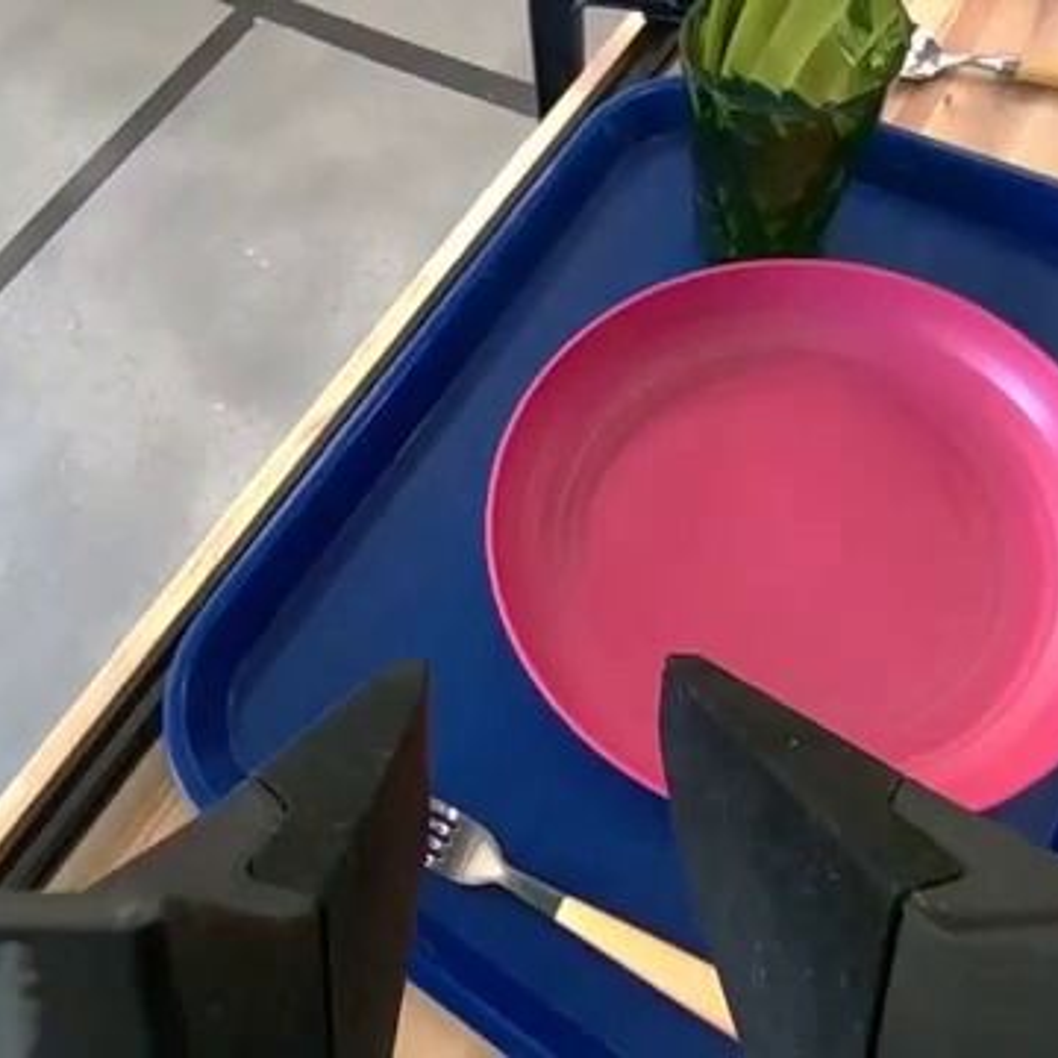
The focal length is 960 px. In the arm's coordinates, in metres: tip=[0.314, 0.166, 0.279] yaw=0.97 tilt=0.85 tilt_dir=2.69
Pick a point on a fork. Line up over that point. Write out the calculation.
Fork: at (468, 862)
Spot straight below the gripper: (631, 933)
Offset right in the picture ≈ -0.061 m
Offset up in the picture ≈ 0.027 m
Picture right, in the arm's axes = (cos(yaw), sin(yaw)) = (cos(0.97), sin(0.97)) = (0.565, 0.825)
Picture up, in the arm's axes = (-sin(yaw), cos(yaw)) = (-0.825, 0.565)
Move = offset right × picture right + offset up × picture up = -0.061 × (0.565, 0.825) + 0.027 × (-0.825, 0.565) = (-0.057, -0.035) m
Goal = tip + move = (0.314, 0.166) + (-0.057, -0.035) = (0.257, 0.131) m
Length of the move = √((-0.057)² + (-0.035)²) = 0.067 m
Lined up before the move (within 0.02 m)? 0.067 ≥ 0.02, so no
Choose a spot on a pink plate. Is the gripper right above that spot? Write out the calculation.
Pink plate: at (812, 489)
Spot straight below the gripper: (631, 933)
Offset right in the picture ≈ 0.093 m
Offset up in the picture ≈ 0.178 m
Picture right, in the arm's axes = (cos(yaw), sin(yaw)) = (cos(0.97), sin(0.97)) = (0.565, 0.825)
Picture up, in the arm's axes = (-sin(yaw), cos(yaw)) = (-0.825, 0.565)
Move = offset right × picture right + offset up × picture up = 0.093 × (0.565, 0.825) + 0.178 × (-0.825, 0.565) = (-0.094, 0.177) m
Goal = tip + move = (0.314, 0.166) + (-0.094, 0.177) = (0.220, 0.343) m
Length of the move = √((-0.094)² + 0.177²) = 0.200 m
Lined up (within 0.02 m)? 0.200 ≥ 0.02, so no
